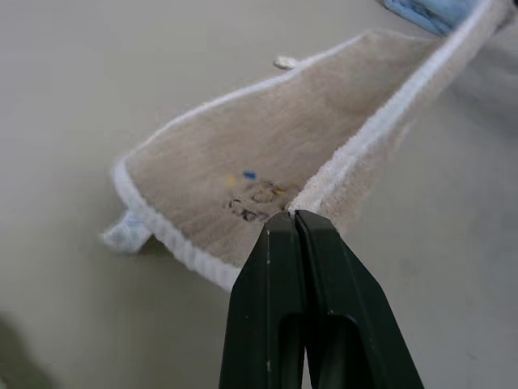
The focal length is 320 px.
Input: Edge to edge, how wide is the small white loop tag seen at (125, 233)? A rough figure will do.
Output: Approximately 26 mm.
